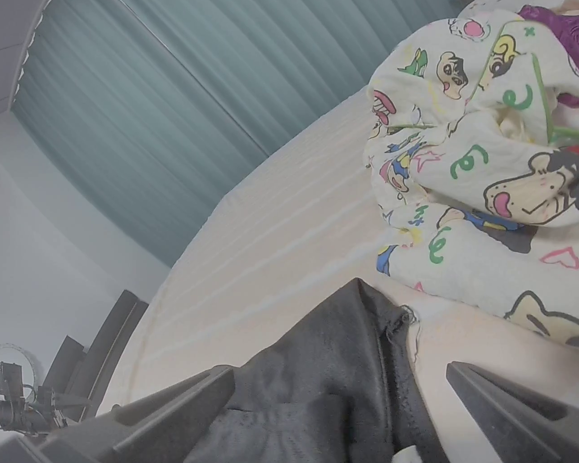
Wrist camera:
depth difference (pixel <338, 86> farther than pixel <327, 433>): 119.0cm
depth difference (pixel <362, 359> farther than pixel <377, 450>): 3.5cm
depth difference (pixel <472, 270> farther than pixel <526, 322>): 2.5cm
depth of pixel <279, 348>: 15.7cm
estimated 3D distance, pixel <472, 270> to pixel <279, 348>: 13.5cm
